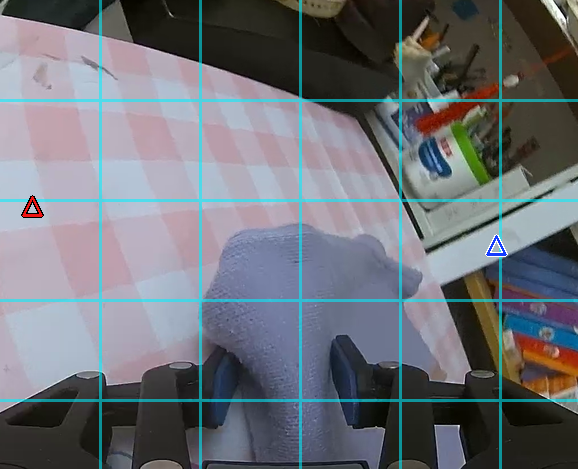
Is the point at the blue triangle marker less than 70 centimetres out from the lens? Yes
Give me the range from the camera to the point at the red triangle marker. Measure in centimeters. 12.2 centimetres
